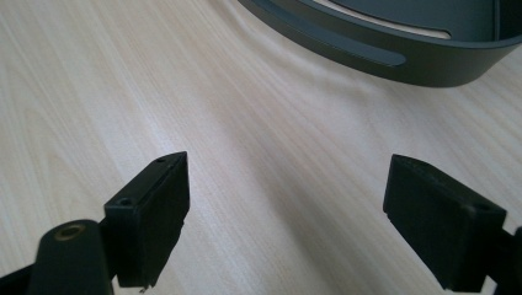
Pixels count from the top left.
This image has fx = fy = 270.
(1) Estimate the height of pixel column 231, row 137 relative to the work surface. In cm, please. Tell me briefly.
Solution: Relative to the work surface, the height of pixel column 231, row 137 is 0.0 cm.
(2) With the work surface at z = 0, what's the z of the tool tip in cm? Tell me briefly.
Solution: The tool tip's height over the work surface is 4.4 cm.
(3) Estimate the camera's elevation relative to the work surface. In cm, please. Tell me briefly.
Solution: The camera is 15.6 cm above the work surface.
